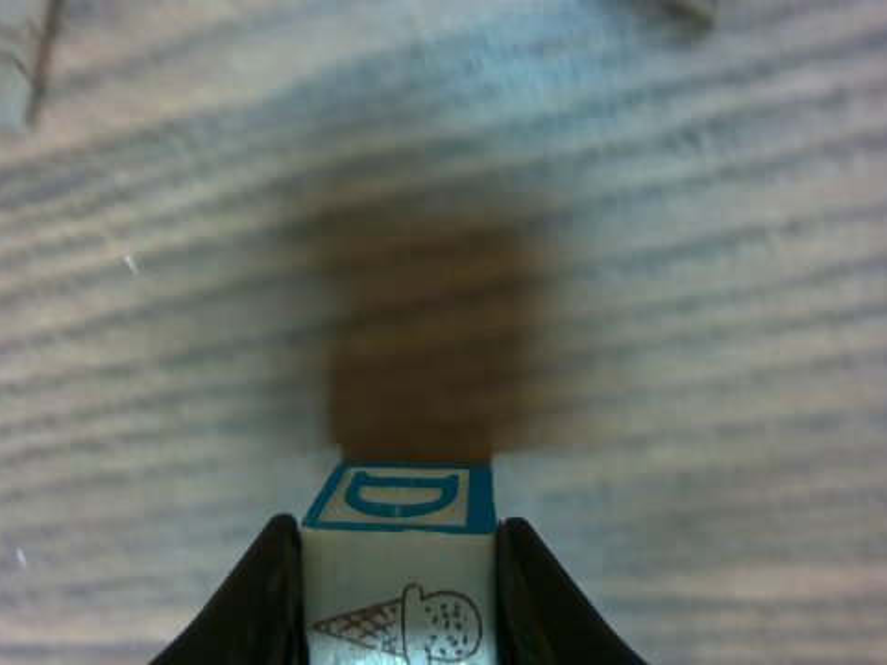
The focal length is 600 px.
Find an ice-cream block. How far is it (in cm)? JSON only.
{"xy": [398, 527], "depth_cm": 8.4}
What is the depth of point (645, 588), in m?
0.12
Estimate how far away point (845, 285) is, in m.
0.11
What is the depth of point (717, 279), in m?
0.11
